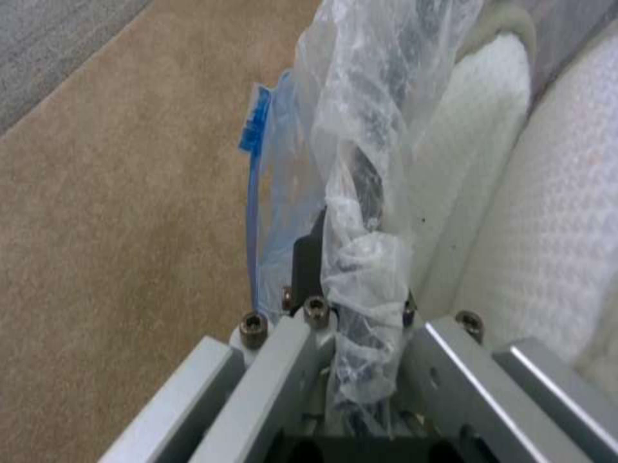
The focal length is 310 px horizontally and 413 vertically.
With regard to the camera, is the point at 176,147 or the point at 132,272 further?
the point at 176,147

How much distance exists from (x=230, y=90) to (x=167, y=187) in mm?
201

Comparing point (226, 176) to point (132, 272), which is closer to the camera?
point (132, 272)

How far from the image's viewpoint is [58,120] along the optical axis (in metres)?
0.47

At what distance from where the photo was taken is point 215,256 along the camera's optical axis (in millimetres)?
417

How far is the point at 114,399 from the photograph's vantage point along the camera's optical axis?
0.32 meters

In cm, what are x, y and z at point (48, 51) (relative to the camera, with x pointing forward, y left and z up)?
(54.1, 45.1, 23.5)

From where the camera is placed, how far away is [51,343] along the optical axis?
0.33m

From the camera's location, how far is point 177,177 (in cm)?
46.6

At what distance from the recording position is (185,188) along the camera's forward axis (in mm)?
460

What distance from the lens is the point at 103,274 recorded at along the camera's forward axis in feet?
1.24

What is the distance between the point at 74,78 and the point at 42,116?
7.9cm

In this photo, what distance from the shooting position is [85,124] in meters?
0.48

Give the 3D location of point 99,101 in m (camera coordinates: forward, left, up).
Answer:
(0.509, 0.341, 0.160)

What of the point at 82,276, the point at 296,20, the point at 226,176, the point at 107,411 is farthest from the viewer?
the point at 296,20

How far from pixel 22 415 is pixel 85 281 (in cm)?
11.4

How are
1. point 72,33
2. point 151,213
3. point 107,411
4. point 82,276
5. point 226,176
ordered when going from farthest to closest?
point 72,33, point 226,176, point 151,213, point 82,276, point 107,411

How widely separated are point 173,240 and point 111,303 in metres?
0.09

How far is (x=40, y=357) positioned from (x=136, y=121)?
292mm

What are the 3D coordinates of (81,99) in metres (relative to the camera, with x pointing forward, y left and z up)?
(0.501, 0.365, 0.159)

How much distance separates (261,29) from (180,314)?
524 millimetres

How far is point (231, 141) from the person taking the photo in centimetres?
51.9

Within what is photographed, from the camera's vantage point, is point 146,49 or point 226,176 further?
point 146,49
